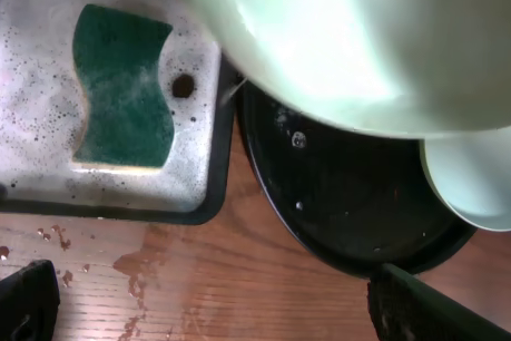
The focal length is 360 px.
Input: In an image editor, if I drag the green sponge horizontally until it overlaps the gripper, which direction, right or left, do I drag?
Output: right
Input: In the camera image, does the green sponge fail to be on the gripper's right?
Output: yes
